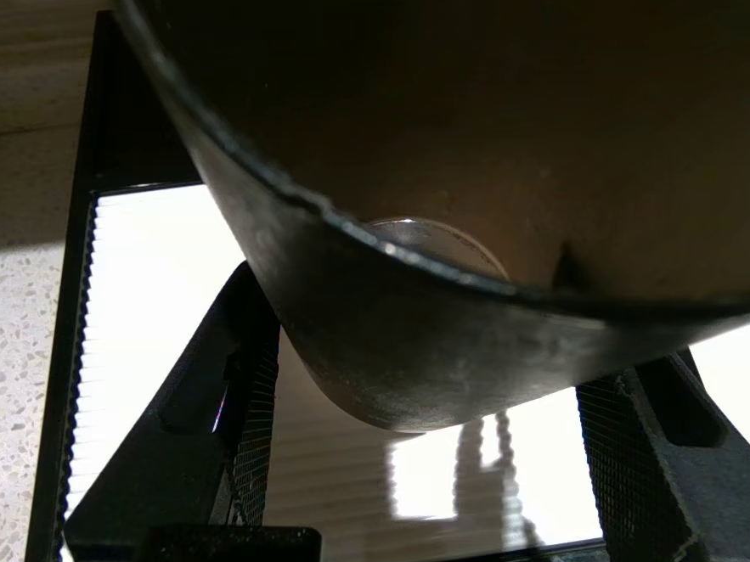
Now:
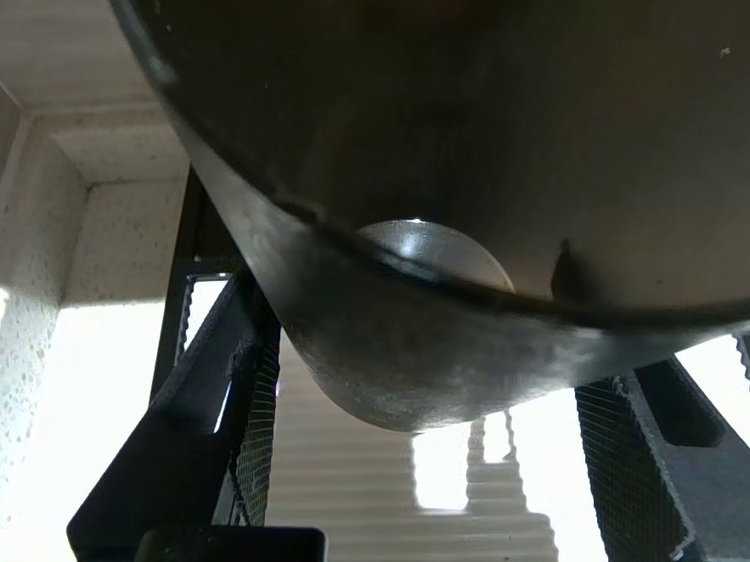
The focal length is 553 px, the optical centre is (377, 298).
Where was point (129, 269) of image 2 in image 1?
[37, 214]
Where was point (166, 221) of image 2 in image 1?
[73, 166]
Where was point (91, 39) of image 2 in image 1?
out of view
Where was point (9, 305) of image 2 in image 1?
out of view
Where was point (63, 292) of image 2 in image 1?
out of view
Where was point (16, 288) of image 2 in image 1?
out of view
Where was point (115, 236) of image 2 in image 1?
[19, 184]
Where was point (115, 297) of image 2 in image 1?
[25, 242]
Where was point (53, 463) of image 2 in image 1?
out of view
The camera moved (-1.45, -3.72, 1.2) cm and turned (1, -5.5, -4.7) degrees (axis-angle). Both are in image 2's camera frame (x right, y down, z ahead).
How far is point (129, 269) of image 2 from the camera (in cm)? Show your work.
Same point in image 1: (37, 214)
Lens distortion: small
With the camera's turn undone = (37, 214) rotated by (-1, 5.5, 4.7) degrees = (114, 204)
Parallax in y = 204 - 269 = -65 px
Pixels from centre = 204 - 298 = -94 px
Depth = (focal length * move down - pixels from centre * move ahead) / parallax = (553 * (-3.72) - (-94) * 1.2) / (-65) = (-2057.16 - (-112.8)) / (-65) = -1944.36 / (-65) = 29.9 cm
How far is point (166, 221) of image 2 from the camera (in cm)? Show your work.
Same point in image 1: (73, 166)
Lens distortion: small
With the camera's turn undone = (73, 166) rotated by (-1, 5.5, 4.7) degrees = (151, 161)
Parallax in y = 161 - 221 = -60 px
Pixels from centre = 161 - 298 = -137 px
Depth = (focal length * move down - pixels from centre * move ahead) / parallax = (553 * (-3.72) - (-137) * 1.2) / (-60) = (-2057.16 - (-164.4)) / (-60) = -1892.76 / (-60) = 31.5 cm
